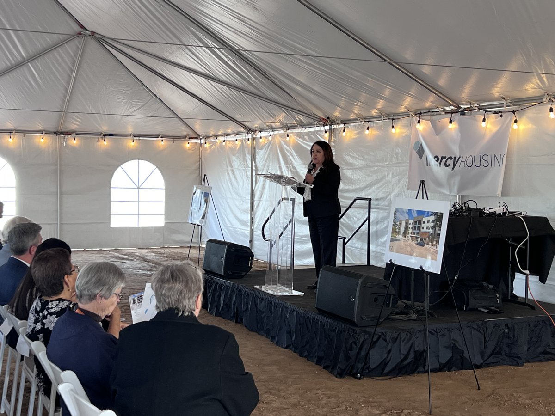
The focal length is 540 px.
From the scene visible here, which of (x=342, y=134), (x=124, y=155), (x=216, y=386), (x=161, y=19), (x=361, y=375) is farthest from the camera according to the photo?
(x=124, y=155)

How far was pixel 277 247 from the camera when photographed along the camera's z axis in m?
5.08

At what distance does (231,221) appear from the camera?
11.3 m

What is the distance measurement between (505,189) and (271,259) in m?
2.67

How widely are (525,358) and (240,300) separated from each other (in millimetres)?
2672

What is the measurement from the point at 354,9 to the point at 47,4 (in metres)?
4.09

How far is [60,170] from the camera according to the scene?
11195mm

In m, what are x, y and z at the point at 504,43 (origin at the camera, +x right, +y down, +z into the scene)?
(1.88, -1.36, 4.48)

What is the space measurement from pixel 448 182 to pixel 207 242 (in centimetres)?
291

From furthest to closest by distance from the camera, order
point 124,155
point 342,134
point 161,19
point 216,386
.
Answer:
point 124,155 > point 342,134 > point 161,19 > point 216,386

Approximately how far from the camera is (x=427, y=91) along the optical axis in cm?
597

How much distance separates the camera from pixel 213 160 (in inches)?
470

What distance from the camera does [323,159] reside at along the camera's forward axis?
16.3ft

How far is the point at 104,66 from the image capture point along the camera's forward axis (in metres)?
8.46

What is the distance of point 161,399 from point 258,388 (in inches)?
81.6

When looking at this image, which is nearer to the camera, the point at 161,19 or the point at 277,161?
the point at 161,19

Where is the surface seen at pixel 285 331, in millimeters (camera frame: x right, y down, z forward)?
(71, 1091, 4781)

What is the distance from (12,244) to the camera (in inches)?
134

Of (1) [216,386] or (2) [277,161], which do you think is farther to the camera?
(2) [277,161]

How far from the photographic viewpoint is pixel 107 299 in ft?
7.60

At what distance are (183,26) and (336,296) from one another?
3.79 meters

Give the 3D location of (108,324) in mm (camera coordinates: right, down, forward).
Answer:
(-834, 578, 2682)

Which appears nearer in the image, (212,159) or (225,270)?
(225,270)
